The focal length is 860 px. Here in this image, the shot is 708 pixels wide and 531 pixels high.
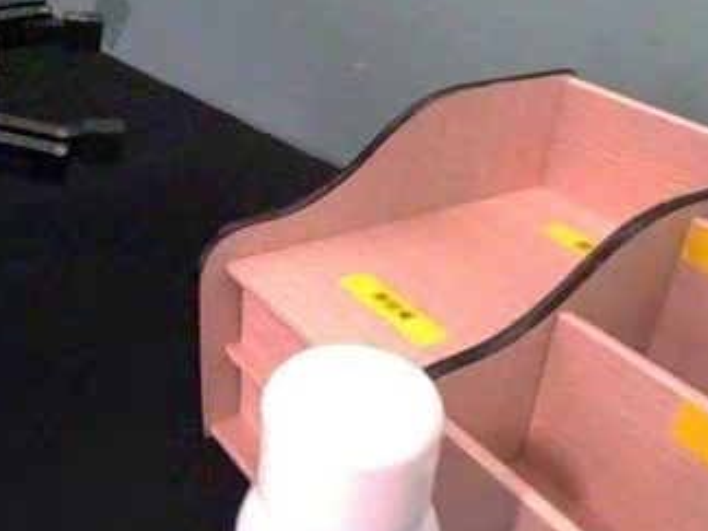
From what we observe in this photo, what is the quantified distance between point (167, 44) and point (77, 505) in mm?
532

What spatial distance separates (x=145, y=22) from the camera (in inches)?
30.77

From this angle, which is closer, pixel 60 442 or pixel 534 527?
pixel 534 527

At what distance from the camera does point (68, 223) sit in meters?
0.526

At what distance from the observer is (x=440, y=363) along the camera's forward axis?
25.8 cm

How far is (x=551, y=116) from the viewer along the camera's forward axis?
15.83 inches

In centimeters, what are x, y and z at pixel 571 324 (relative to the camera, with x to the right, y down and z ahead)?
(6.7, 1.9, 27.2)

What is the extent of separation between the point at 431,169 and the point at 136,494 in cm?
18.2

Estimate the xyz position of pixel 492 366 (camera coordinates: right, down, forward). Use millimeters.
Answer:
(42, 31, 267)

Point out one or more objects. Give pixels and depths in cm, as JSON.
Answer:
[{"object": "bottle", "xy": [339, 529], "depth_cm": 15.7}]

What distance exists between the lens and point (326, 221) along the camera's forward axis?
0.350m

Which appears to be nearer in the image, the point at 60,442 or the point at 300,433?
the point at 300,433

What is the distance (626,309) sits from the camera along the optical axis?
29.9cm

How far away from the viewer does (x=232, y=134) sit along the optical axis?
26.73 inches

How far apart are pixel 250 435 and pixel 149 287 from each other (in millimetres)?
146

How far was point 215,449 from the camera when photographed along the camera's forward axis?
14.18 inches

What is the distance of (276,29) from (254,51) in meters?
0.036

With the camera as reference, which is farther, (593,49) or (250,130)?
(250,130)
